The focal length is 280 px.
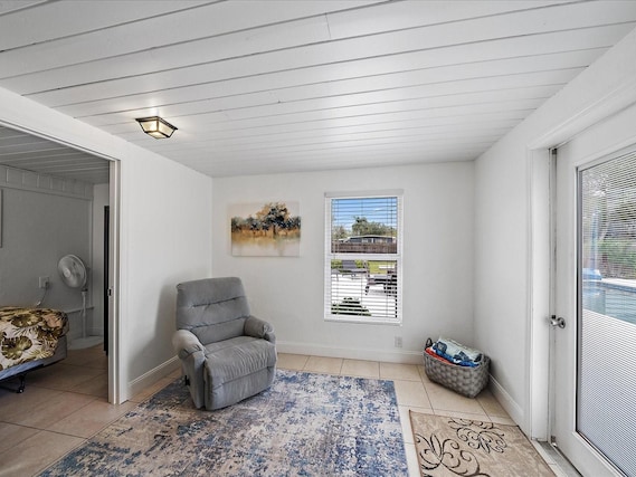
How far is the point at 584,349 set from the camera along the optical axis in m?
1.67

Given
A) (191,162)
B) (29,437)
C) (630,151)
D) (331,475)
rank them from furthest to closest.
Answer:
1. (191,162)
2. (29,437)
3. (331,475)
4. (630,151)

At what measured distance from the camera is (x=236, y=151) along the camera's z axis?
272 cm

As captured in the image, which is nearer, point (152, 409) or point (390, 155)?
point (152, 409)

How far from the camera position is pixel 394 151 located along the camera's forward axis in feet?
8.89

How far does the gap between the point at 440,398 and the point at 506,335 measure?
2.62 ft

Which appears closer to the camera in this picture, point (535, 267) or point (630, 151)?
point (630, 151)

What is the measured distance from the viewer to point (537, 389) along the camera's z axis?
6.31 feet

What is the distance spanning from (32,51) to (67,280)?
11.5 ft

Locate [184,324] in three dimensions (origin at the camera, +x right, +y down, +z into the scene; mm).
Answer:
(-1259, 817, 2690)

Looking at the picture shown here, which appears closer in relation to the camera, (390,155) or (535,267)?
(535,267)

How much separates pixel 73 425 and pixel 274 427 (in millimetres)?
1526

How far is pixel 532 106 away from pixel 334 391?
270 centimetres

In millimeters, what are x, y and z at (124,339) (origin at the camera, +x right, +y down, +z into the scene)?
(-1683, 877, 2478)

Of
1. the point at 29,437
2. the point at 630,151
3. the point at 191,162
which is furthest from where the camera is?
the point at 191,162

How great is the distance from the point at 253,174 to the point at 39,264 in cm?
303

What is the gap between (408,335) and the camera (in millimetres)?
3186

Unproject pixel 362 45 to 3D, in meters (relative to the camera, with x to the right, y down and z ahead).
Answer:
(0.20, -0.85, 1.23)

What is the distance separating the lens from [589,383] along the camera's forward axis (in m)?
1.62

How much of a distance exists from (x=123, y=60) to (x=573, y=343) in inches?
117

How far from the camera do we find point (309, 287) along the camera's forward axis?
3.47 metres

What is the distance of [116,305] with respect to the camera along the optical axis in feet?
7.99

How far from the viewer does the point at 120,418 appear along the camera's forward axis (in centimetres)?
222
